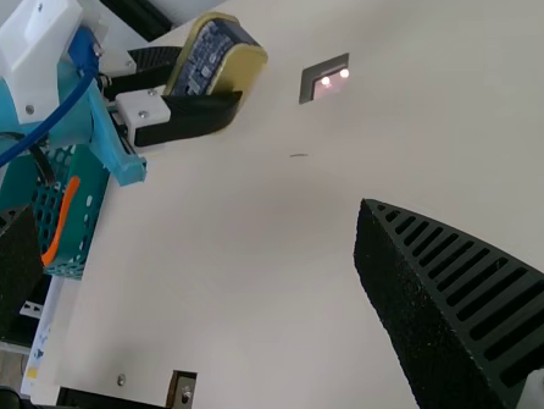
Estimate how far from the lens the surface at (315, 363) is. 0.435 m.
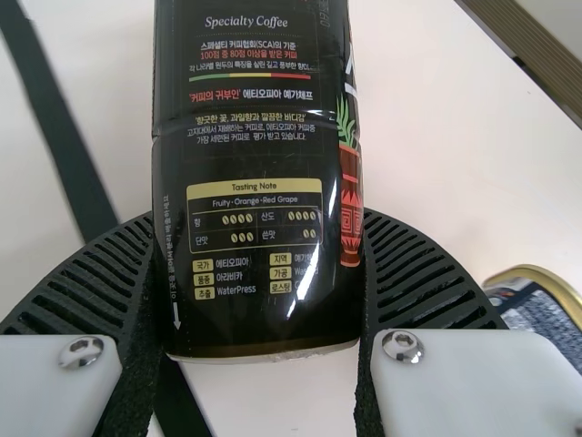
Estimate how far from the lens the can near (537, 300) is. 0.141 m.
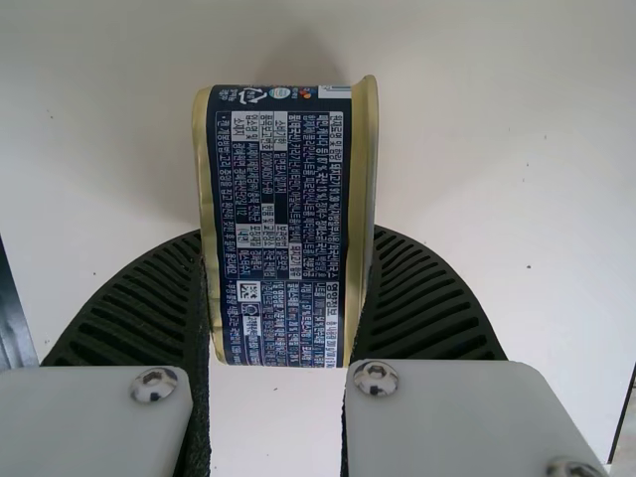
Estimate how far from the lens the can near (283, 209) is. 0.104 m.
